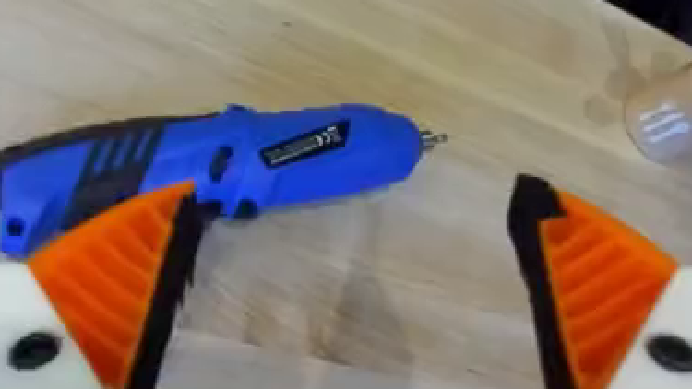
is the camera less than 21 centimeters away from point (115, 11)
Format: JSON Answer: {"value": false}
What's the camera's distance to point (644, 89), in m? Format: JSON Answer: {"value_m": 0.497}
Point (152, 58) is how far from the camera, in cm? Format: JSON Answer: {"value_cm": 33.7}
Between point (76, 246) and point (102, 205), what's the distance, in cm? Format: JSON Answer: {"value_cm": 13.2}
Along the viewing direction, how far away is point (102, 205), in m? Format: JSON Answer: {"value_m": 0.273}
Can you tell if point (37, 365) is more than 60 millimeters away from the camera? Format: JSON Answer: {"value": true}
